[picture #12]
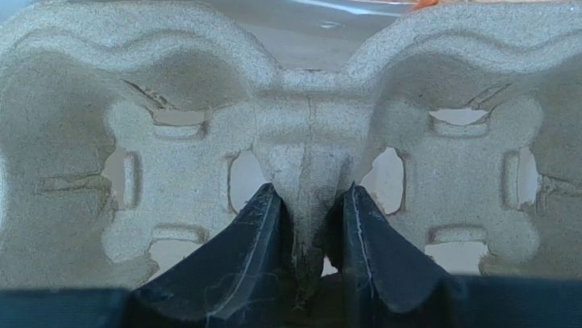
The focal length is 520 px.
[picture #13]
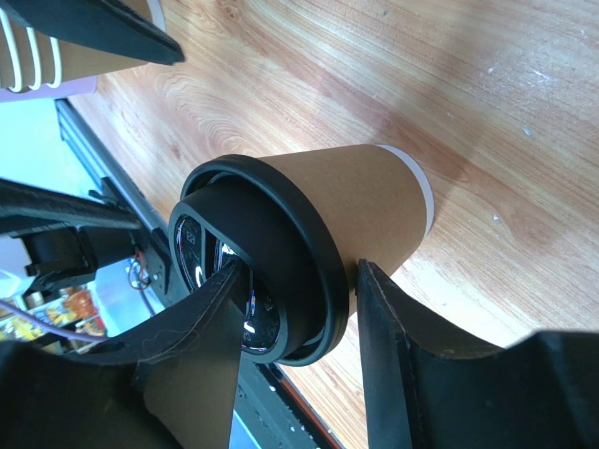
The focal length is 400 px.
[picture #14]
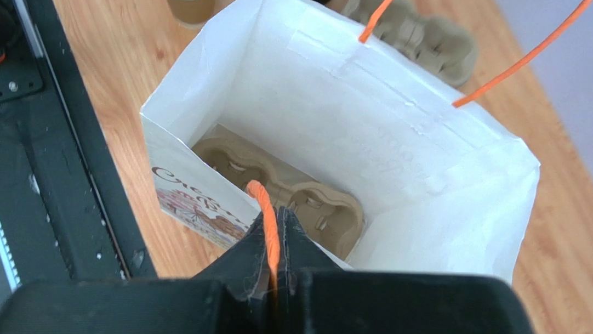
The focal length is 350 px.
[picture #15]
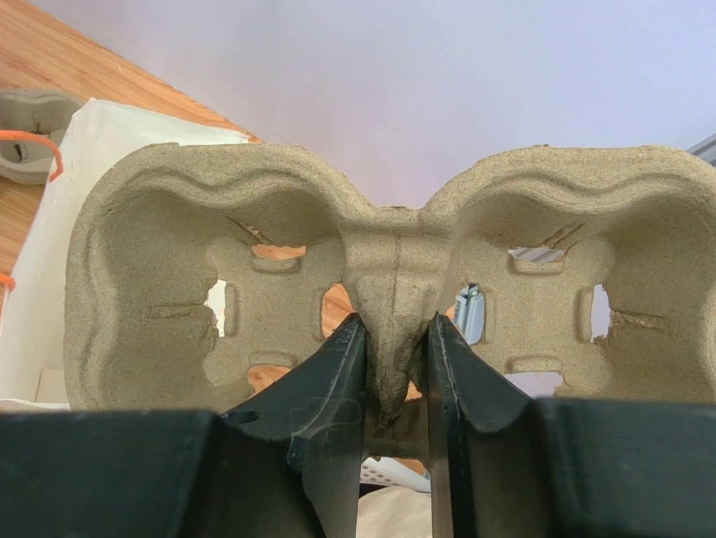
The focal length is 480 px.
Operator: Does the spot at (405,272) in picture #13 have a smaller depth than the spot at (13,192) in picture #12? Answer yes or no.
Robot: No.
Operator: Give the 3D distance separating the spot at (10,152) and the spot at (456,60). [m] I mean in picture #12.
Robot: Roughly 0.128 m.
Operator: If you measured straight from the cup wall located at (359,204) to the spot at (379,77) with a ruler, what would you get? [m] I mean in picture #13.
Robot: Roughly 0.082 m.
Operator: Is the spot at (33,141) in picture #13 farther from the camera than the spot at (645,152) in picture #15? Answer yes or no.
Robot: Yes.
